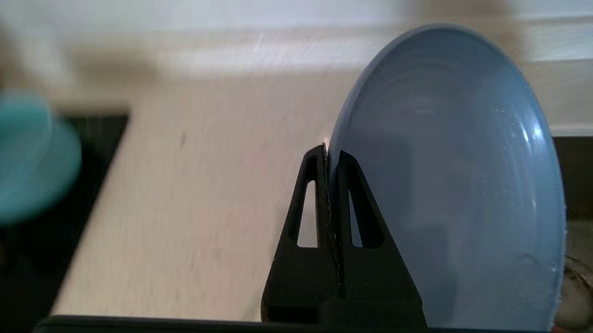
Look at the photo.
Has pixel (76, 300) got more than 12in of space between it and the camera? No.
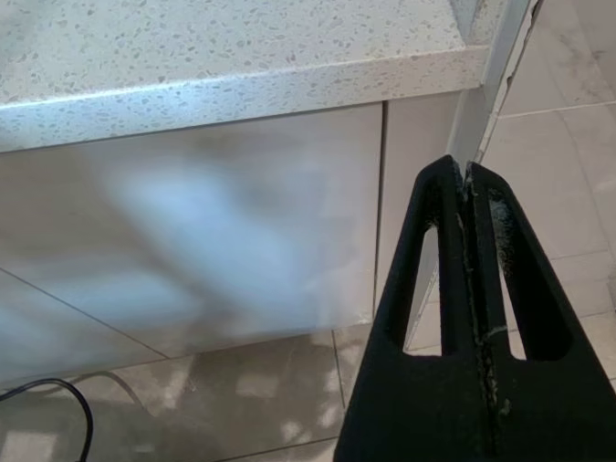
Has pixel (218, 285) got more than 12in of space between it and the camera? Yes.
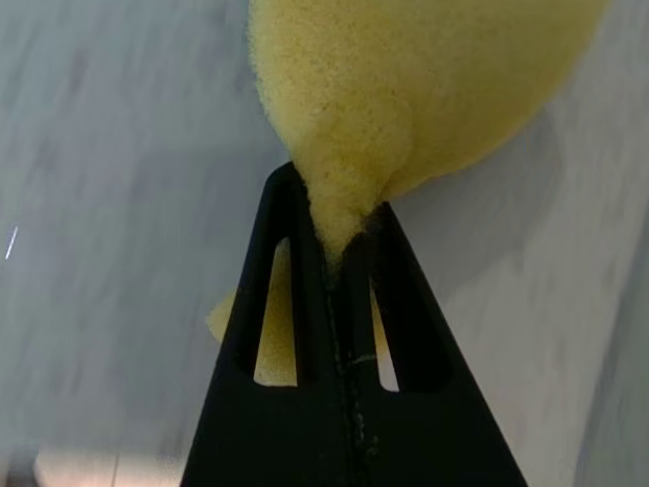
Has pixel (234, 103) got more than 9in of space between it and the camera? No.
